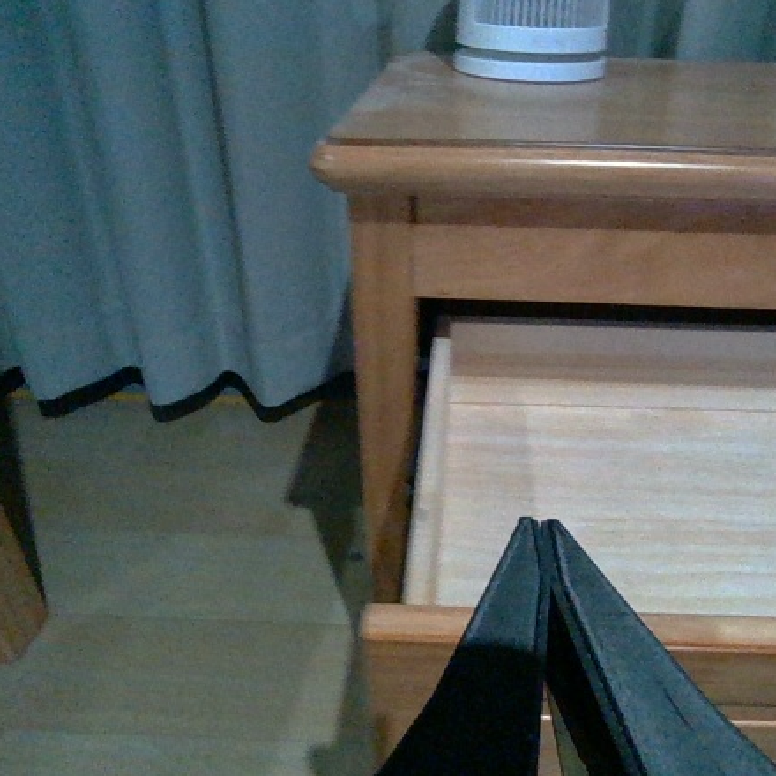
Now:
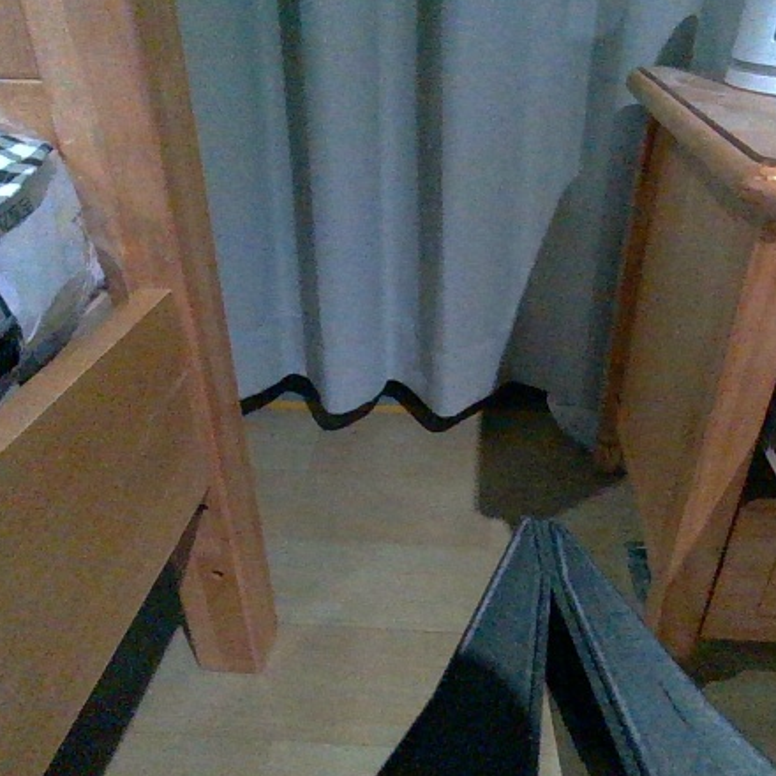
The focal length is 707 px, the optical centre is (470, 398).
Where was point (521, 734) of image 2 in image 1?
on the gripper
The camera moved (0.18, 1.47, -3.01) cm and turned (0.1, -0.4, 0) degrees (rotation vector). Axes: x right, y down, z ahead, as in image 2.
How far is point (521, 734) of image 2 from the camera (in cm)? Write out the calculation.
Same point in image 1: it moves with the camera, so can't triangulate
Estimated depth ≈ 6.2 cm
